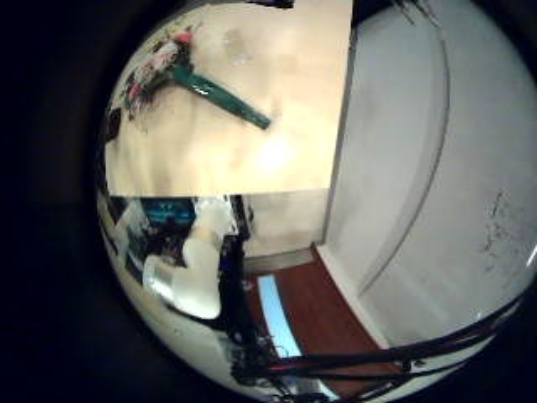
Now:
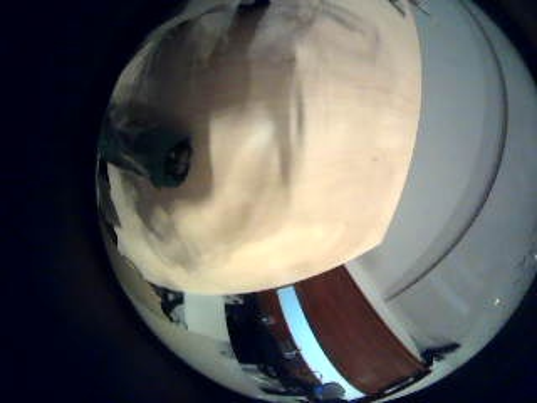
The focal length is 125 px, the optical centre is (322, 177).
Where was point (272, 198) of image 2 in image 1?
[286, 140]
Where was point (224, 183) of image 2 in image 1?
[276, 133]
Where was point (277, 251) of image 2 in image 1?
[281, 161]
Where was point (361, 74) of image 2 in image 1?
[312, 113]
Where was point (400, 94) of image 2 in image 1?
[327, 118]
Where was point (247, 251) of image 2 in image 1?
[272, 157]
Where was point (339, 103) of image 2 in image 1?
[305, 120]
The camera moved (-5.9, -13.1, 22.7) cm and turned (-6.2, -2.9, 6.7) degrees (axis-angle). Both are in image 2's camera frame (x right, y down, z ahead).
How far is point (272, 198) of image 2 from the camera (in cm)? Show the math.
In image 1: (286, 140)
Lens distortion: small
With the camera's turn undone = (286, 140) rotated by (6.2, 2.9, -6.7) degrees = (287, 130)
Disparity in y = 130 - 198 = -68 px
Pixels from centre = 130 - 177 = -47 px
Depth = (focal length * move down - pixels from centre * move ahead) / disparity = (125 * (-13.1) - (-47) * 22.7) / (-68) = (-1637.5 - (-1066.9)) / (-68) = -570.6 / (-68) = 8.4 cm
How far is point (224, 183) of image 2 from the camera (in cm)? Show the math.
In image 1: (276, 133)
Lens distortion: too large to triangulate
Depth by eye: about 6.0 cm
